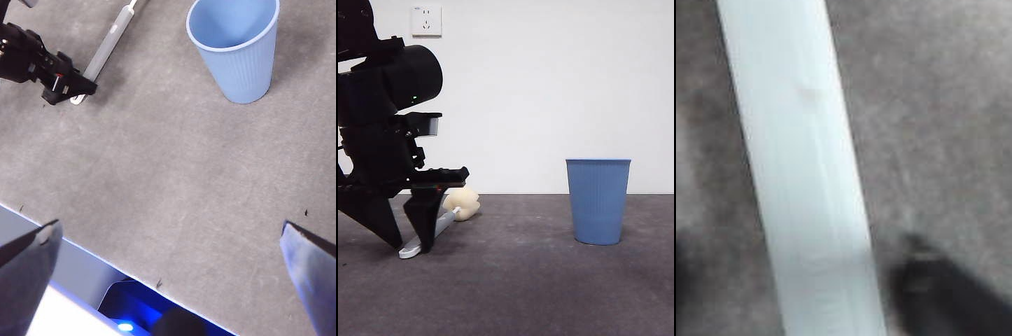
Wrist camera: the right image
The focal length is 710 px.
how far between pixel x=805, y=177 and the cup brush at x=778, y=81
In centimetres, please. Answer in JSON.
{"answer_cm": 1.7}
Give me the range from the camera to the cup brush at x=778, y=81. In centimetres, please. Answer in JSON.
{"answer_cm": 12.1}
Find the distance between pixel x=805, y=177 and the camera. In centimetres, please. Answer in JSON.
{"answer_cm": 12.2}
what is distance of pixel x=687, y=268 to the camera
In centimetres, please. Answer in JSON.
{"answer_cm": 13.6}
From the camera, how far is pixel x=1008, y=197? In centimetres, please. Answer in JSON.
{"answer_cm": 14.4}
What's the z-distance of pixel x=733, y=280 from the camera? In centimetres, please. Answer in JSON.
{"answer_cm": 13.7}
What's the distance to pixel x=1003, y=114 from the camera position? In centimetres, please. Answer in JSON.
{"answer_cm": 14.4}
